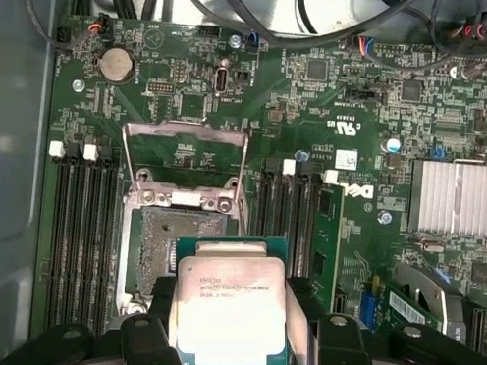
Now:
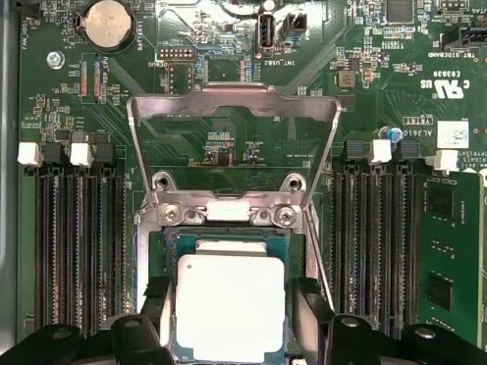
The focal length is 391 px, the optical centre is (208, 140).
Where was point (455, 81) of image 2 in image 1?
[350, 123]
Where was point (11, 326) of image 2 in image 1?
[32, 265]
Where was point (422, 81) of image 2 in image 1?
[328, 121]
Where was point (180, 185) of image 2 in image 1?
[155, 178]
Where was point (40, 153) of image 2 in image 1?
[63, 149]
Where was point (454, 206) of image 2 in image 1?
[330, 207]
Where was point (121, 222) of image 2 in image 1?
[113, 200]
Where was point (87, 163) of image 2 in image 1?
[94, 158]
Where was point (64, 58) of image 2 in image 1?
[84, 84]
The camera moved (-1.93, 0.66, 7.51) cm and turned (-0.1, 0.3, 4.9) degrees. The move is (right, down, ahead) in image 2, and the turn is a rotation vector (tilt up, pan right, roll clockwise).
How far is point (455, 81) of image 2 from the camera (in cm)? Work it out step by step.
In image 1: (350, 123)
Lens distortion: small
Corrected for the turn = (350, 123) rotated by (0.1, -0.3, -4.9) degrees = (346, 110)
Disparity in x = 346 - 455 = -109 px
Pixels from centre = 346 - 208 = 138 px
Depth = (focal length * move right - pixels from centre * move ahead) / disparity = (391 * (-1.93) - 138 * 7.51) / (-109) = (-754.63 - 1036.38) / (-109) = -1791.01 / (-109) = 16.4 cm
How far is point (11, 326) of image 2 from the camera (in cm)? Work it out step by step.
In image 1: (32, 265)
Lens distortion: small
Corrected for the turn = (32, 265) rotated by (0.1, -0.3, -4.9) degrees = (41, 279)
Disparity in y = 279 - 326 = -47 px
Pixels from centre = 279 - 140 = 139 px
Depth = (focal length * move down - pixels from centre * move ahead) / disparity = (391 * 0.66 - 139 * 7.51) / (-47) = (258.06 - 1043.89) / (-47) = -785.83 / (-47) = 16.7 cm
